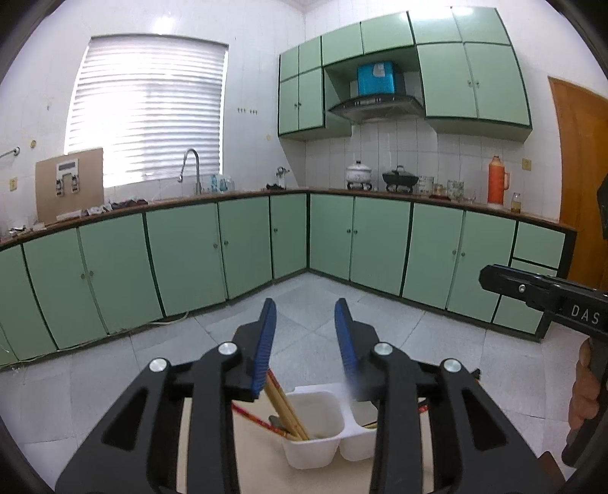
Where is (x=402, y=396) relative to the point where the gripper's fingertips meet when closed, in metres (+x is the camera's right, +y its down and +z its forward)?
(0.029, 0.008, -0.077)

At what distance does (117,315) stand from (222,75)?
221.3cm

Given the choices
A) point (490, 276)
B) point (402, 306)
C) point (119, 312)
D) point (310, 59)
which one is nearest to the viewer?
point (490, 276)

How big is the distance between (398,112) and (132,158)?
7.247ft

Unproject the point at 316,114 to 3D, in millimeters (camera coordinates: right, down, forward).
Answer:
(106, -1258, 1915)

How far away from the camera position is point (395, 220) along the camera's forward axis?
1.555 metres

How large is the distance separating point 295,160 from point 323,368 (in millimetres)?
2260

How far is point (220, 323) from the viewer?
1.407 m

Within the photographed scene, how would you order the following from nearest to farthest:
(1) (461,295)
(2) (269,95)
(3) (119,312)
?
1. (3) (119,312)
2. (1) (461,295)
3. (2) (269,95)

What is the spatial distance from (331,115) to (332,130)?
16.8 centimetres

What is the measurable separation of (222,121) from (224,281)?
1462 millimetres

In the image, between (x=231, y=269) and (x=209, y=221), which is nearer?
(x=209, y=221)

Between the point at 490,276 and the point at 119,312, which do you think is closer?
the point at 490,276

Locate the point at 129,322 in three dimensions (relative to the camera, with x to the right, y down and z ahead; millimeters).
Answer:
(-1114, 459, 1118)

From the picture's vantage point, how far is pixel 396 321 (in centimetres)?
143.1

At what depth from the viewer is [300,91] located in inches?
77.52

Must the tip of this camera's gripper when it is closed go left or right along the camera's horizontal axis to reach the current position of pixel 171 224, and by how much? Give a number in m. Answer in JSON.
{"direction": "left", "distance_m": 0.807}

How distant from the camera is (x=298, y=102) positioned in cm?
203.1

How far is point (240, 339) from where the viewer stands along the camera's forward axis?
88 mm

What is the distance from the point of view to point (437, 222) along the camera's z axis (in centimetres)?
133.3

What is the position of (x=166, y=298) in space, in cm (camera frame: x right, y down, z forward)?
(-89.7, 31.3, 129.5)

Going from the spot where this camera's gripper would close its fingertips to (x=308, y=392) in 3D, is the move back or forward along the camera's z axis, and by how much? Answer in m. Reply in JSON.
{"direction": "forward", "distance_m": 0.112}

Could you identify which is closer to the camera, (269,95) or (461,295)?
(461,295)

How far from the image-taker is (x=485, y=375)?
819 mm

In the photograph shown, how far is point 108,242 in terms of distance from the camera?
0.967 metres

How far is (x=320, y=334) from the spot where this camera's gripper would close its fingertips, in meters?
1.296

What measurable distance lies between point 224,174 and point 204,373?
219.9 centimetres
